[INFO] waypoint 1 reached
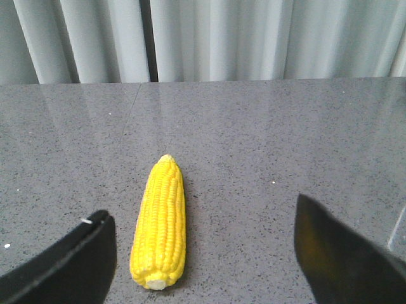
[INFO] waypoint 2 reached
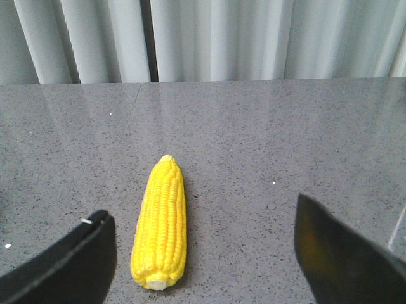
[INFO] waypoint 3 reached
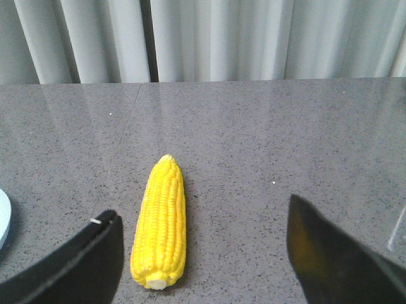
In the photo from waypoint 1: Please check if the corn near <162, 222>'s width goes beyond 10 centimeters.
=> No
